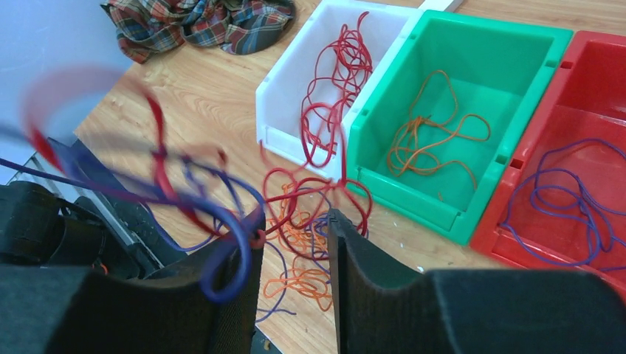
I need the approach-axis distance from the fingertips to the white bin near (x=387, y=25). Answer: Around 0.247 m.
L/R offset to the white bin near (x=387, y=25) from the tips? Answer: 0.085 m right.
